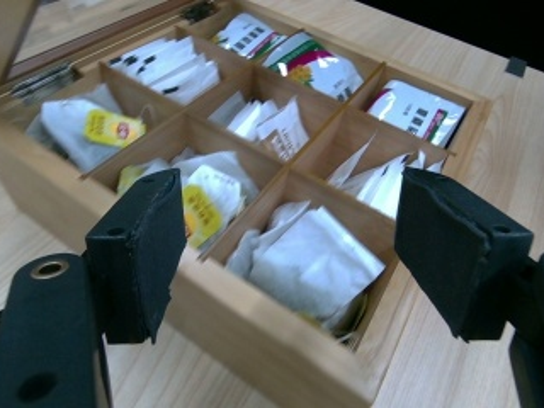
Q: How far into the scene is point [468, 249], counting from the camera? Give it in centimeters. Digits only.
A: 7.2
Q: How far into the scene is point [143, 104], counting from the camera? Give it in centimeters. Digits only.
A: 22.4
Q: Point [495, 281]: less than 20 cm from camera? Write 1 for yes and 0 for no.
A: 1
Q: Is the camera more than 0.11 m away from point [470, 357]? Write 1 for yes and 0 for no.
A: 1
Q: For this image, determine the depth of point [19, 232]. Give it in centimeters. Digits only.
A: 22.6
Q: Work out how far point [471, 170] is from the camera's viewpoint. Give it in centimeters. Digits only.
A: 32.3
